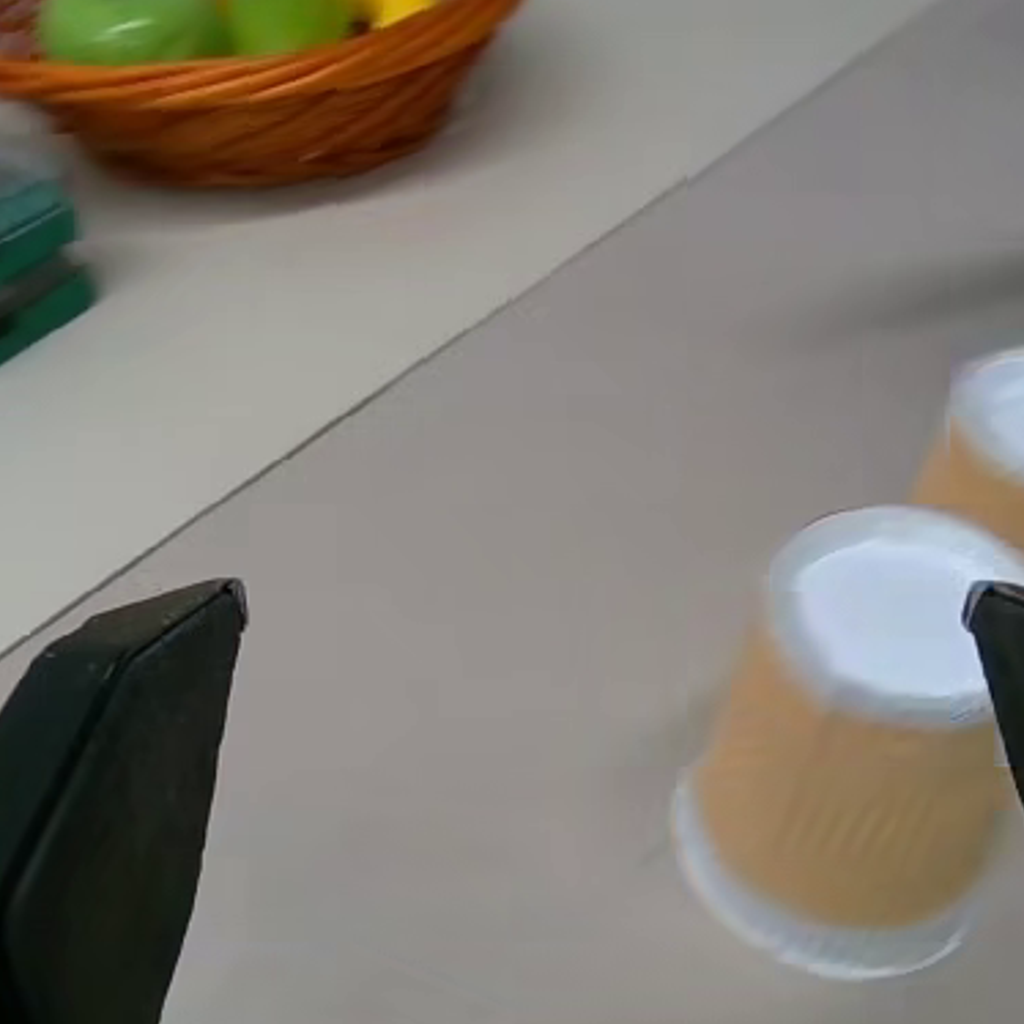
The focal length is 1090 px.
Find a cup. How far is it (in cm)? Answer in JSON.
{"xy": [836, 814], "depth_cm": 20.2}
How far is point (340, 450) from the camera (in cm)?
35.8
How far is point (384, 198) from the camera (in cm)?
46.7
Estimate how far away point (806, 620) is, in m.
0.194
